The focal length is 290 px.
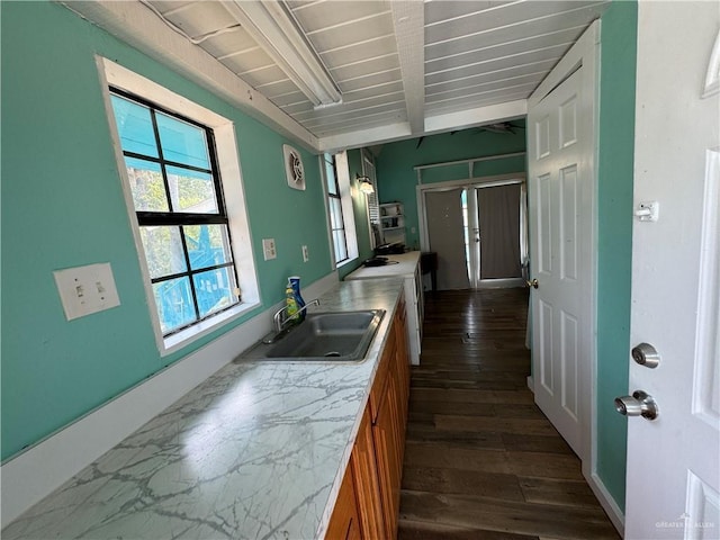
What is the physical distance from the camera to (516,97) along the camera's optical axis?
1832 millimetres

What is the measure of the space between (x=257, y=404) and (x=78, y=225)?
679 millimetres

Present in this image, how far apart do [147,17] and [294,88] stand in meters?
0.68

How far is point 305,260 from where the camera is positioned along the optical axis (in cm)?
205

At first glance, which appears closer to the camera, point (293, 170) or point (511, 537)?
point (511, 537)

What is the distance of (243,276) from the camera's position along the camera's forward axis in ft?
4.77

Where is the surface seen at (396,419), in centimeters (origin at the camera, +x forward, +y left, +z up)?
(144, -18, -75)

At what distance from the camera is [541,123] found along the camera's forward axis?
5.44ft

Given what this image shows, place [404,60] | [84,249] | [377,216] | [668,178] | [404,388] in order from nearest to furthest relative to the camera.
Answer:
[668,178], [84,249], [404,60], [404,388], [377,216]

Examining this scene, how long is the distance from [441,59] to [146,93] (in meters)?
1.23

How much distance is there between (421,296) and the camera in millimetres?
3729

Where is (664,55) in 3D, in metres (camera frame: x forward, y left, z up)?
(0.55, -0.58, 0.41)

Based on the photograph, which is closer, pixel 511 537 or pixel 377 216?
pixel 511 537

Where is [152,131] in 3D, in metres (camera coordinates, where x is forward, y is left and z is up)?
(1.10, 0.80, 0.53)

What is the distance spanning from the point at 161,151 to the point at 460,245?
5095 millimetres

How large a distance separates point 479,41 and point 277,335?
1604 mm

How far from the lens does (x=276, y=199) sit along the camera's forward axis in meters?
1.71

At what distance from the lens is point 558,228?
60.9 inches

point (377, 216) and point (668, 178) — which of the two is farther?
point (377, 216)

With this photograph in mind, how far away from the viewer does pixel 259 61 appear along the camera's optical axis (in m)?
1.22

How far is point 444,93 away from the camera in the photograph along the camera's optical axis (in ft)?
5.65

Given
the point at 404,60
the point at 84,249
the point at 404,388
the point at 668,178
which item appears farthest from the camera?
the point at 404,388

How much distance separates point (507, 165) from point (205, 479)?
576cm
